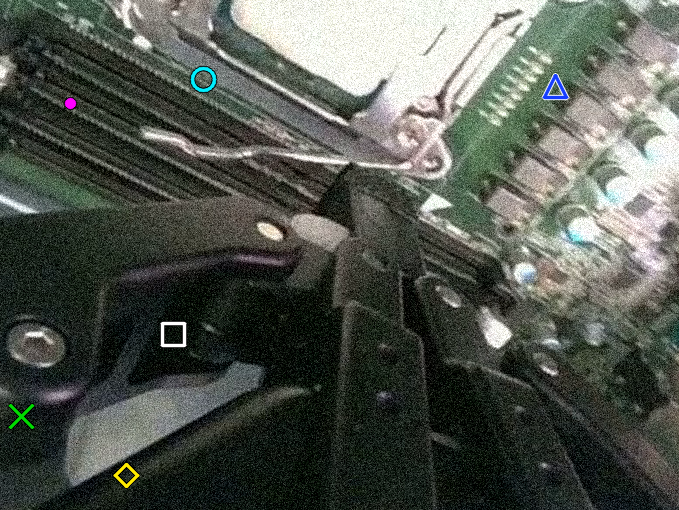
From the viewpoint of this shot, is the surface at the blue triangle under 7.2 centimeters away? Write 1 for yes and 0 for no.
0
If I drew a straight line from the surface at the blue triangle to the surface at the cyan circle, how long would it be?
approx 9.0 centimeters
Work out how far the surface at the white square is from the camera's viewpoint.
Approximately 10.7 centimeters.
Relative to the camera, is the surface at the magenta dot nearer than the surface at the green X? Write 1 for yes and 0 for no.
0
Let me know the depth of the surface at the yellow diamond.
Somewhere near 6.8 centimeters.
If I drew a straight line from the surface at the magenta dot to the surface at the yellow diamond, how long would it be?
Straight line: 12.7 centimeters.
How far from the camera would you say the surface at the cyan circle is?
It's roughly 17.1 centimeters from the lens.
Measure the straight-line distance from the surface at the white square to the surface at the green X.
Estimated: 4.1 centimeters.
